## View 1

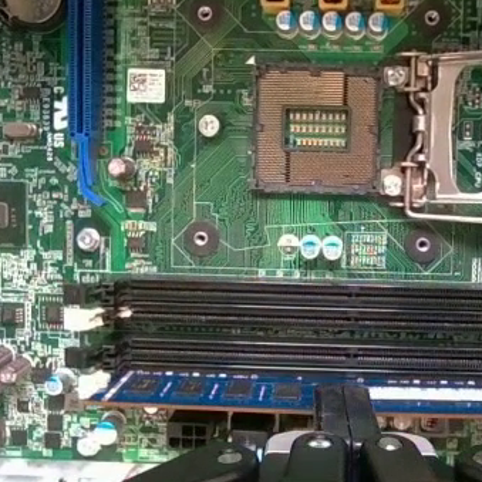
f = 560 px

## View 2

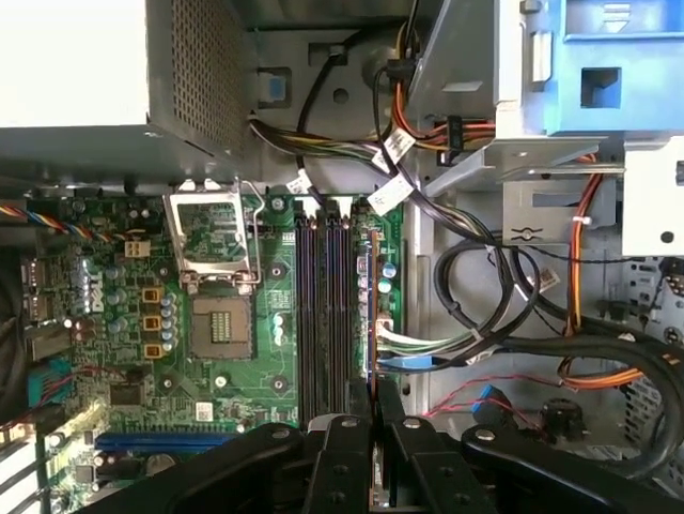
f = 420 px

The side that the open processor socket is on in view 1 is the right.
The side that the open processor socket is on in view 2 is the left.
